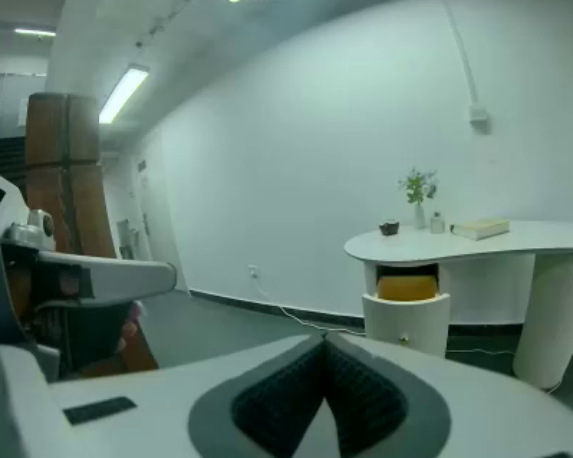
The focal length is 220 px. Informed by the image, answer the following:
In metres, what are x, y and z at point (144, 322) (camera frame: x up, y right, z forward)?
(-0.961, -1.522, 2.054)

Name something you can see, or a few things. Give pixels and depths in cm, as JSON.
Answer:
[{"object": "drawer", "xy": [407, 289], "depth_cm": 78.2}]

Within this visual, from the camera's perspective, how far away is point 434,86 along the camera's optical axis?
898 millimetres

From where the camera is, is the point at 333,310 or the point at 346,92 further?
the point at 333,310

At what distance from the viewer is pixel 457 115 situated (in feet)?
2.840

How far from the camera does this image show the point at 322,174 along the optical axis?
1.383m

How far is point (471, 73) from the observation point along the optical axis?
762mm

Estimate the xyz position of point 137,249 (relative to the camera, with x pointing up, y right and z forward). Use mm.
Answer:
(-335, -2561, 3457)

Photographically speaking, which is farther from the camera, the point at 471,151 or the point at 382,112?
the point at 382,112

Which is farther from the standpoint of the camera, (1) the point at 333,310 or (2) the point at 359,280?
(1) the point at 333,310

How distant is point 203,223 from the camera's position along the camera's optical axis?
2213mm

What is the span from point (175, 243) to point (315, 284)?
1926 mm

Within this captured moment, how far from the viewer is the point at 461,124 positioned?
86.3 cm

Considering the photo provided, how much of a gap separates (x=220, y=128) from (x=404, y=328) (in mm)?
1998

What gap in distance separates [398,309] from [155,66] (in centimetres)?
295.3

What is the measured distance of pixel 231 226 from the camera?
1969 millimetres

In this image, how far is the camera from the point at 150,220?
9.772ft

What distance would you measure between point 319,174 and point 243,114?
863 millimetres
